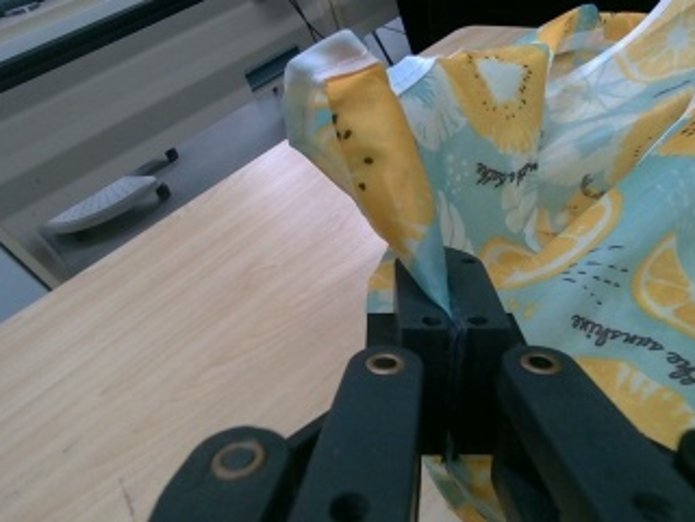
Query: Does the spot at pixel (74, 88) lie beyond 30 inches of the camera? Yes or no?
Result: yes
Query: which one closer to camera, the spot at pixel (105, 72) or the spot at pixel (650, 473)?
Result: the spot at pixel (650, 473)
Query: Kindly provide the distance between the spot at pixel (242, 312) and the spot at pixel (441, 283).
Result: around 11.6 inches
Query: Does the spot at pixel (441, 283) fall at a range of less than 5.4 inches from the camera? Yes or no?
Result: yes
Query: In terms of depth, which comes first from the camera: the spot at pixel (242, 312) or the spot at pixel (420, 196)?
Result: the spot at pixel (420, 196)
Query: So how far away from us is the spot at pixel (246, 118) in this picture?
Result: around 86.7 inches
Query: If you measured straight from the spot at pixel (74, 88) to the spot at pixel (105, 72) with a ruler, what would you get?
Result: around 3.1 inches
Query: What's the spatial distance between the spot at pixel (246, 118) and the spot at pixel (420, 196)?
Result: around 88.8 inches
